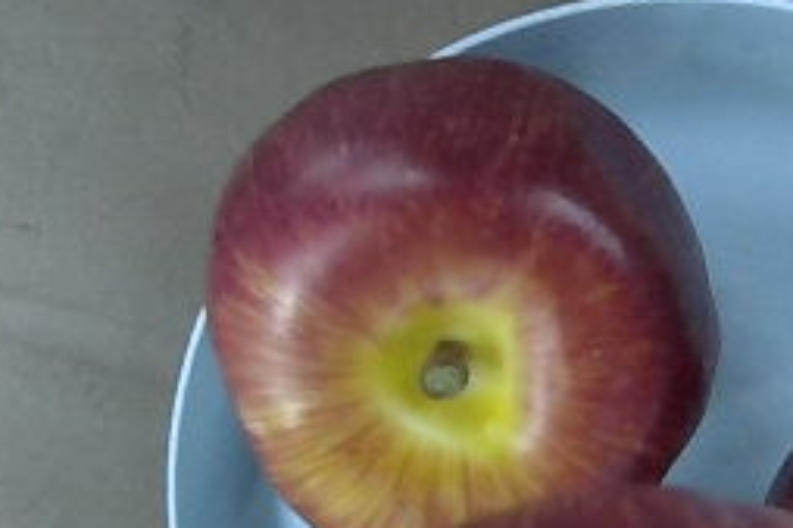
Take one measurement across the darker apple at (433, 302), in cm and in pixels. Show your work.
True size ~ 7.0 cm
Endpoints: (227, 377), (685, 211)
Size in pixels = sqrt((685 - 227)**2 + (377 - 211)**2) = 487 px
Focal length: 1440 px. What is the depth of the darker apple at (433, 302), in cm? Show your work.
Depth = focal length * true size / size in pixels = 1440 * 7.0 / 487 = 20.7 cm
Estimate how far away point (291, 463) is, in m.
0.20
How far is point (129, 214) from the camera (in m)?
0.27
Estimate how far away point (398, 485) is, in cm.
20.3
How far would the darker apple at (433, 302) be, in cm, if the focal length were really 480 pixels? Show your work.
Depth = focal length * true size / size in pixels = 480 * 7.0 / 487 = 6.9 cm
